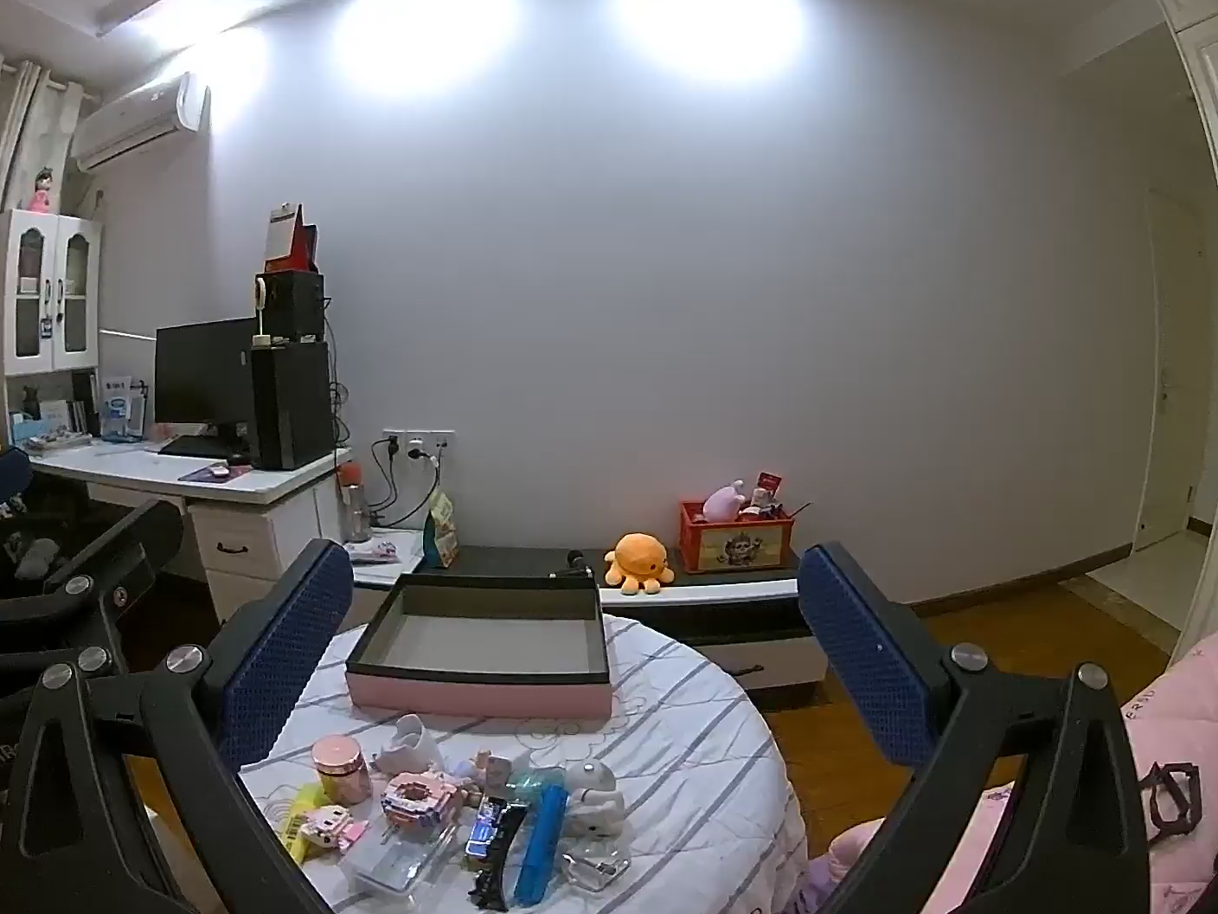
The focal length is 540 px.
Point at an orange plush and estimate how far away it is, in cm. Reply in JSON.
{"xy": [637, 560], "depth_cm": 138.7}
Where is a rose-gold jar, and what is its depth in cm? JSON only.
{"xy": [339, 760], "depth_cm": 33.2}
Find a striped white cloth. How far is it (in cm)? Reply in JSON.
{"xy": [714, 838], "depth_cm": 29.6}
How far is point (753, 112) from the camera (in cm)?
153.8
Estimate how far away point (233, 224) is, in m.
1.659
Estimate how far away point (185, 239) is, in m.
1.677
